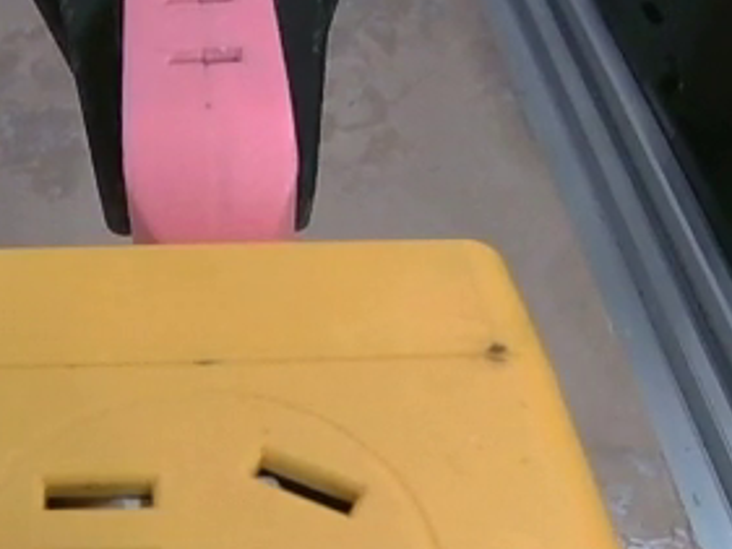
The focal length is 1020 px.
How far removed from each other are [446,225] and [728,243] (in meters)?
0.103

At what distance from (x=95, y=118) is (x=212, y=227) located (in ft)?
0.145

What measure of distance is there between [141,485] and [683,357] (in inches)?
13.33

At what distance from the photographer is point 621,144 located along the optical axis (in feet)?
1.503

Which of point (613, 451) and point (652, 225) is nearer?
point (613, 451)

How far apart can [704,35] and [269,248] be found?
37.0 cm

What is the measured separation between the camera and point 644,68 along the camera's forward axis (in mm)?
469

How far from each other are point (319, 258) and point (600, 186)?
1.202 ft

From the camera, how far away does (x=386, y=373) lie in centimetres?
7.8

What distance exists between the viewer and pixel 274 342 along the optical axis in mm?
79

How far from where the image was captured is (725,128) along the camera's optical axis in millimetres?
436

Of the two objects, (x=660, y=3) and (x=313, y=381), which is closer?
(x=313, y=381)

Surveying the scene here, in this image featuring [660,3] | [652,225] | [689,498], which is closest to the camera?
[689,498]

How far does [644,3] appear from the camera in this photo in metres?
0.499

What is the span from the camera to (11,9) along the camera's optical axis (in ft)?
1.702

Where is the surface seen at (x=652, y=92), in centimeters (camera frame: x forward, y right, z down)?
(46.1, 11.7, -7.4)

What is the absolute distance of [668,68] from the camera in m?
0.468

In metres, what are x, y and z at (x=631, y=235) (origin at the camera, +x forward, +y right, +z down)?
(0.418, 0.100, -0.013)

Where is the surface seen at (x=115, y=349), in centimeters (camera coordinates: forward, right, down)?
(7.7, -1.9, 0.6)

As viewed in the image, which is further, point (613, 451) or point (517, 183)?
point (517, 183)

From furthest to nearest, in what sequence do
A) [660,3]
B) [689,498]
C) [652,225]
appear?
[660,3], [652,225], [689,498]

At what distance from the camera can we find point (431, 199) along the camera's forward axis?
0.428m

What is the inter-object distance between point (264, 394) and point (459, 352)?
16mm
